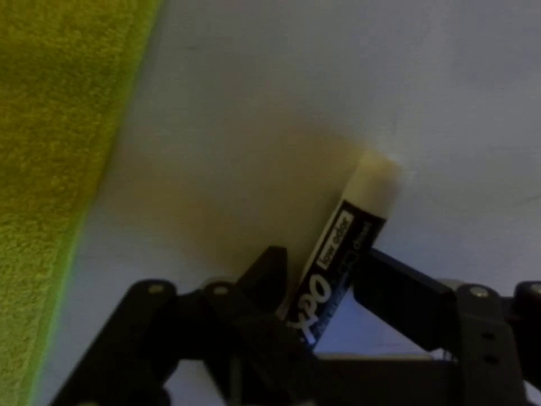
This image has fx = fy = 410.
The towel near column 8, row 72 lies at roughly 14.5 centimetres from the camera.
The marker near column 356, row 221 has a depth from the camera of 13.7 centimetres.
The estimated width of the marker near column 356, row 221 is 1.5 centimetres.
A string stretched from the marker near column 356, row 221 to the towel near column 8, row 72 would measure 13.1 centimetres.
